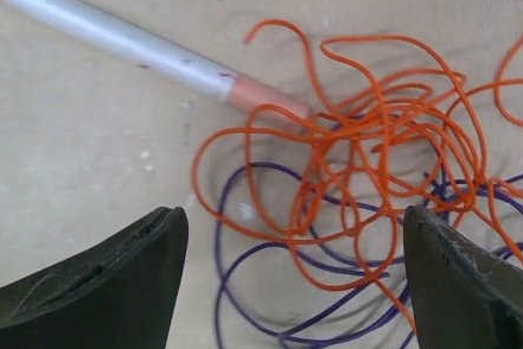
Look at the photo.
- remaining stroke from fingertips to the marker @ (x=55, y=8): 74mm.
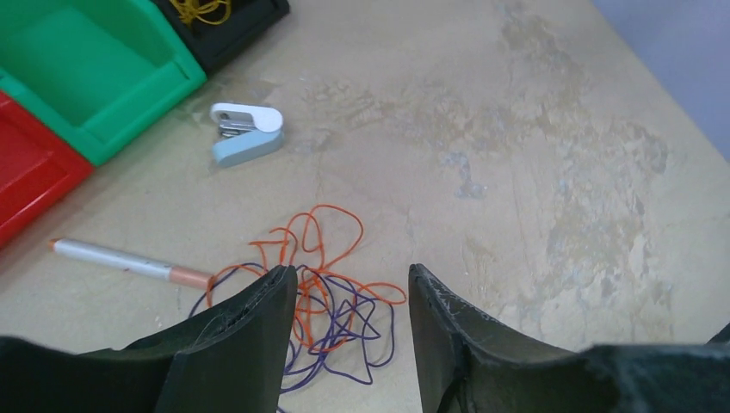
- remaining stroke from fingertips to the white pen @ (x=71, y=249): 87mm.
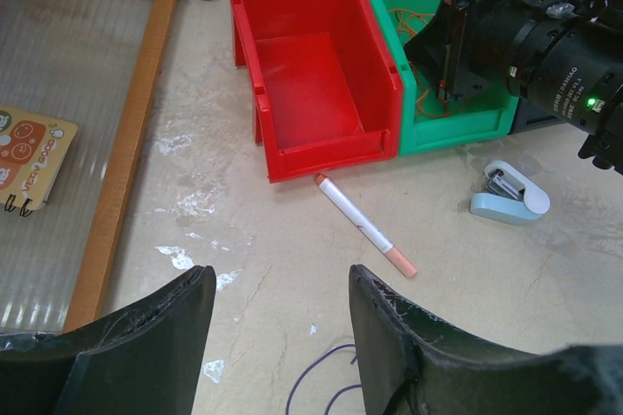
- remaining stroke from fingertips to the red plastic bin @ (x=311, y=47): 316mm.
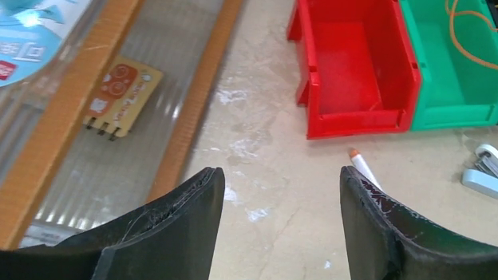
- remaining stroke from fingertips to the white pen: 150mm.
